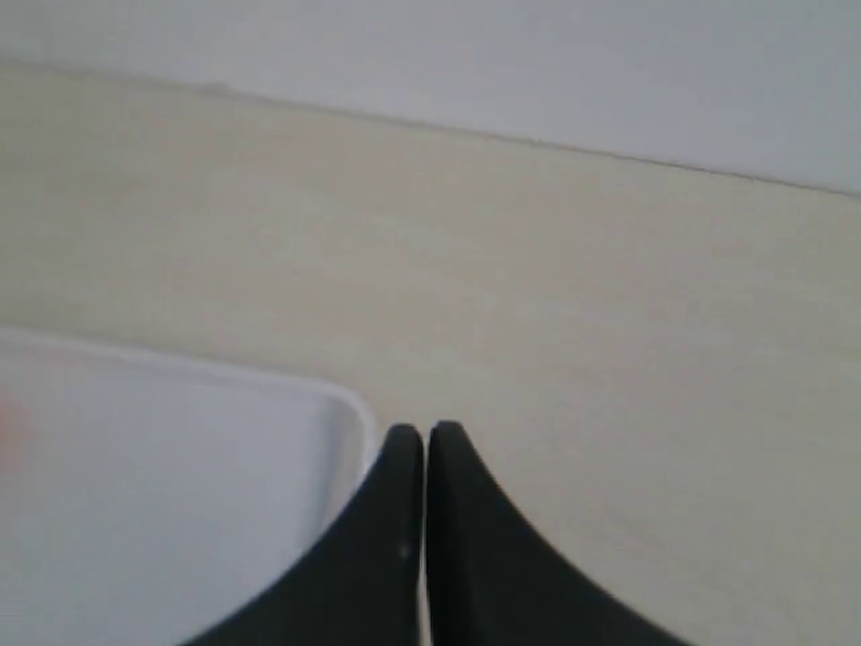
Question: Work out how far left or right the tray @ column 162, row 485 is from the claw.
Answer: Left: 131 millimetres.

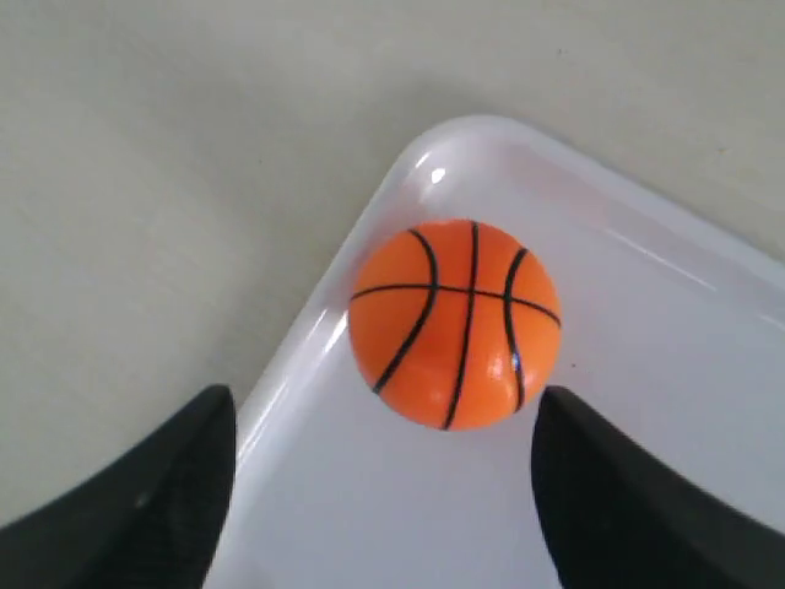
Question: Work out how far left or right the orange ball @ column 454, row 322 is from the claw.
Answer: Right: 16 millimetres.

